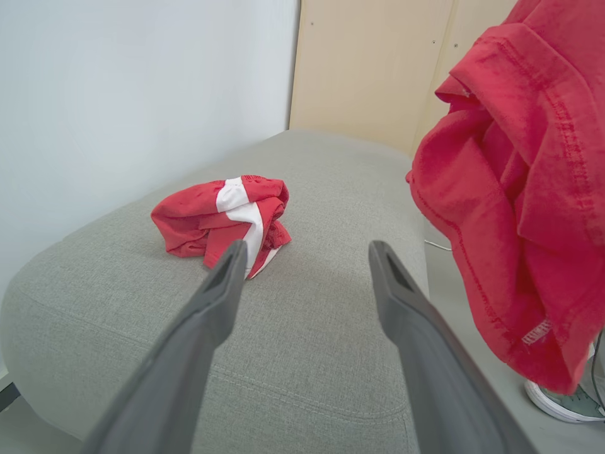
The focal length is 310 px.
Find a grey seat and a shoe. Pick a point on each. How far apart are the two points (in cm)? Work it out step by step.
Grey seat: pixel (306, 391), depth ≈ 30.0 cm
Shoe: pixel (575, 408), depth ≈ 63.9 cm
Gap across the image ≈ 63.4 cm
Depth gap = 63.9 - 30.0 = 33.9 cm
Distance = sqrt(gap across the image^2 + depth gap^2) = sqrt(63.4^2 + 33.9^2) = 71.9 cm
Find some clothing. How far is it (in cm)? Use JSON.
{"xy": [222, 212], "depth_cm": 36.8}
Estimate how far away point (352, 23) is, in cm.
123.0
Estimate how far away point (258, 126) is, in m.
1.22
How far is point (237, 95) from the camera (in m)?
1.01
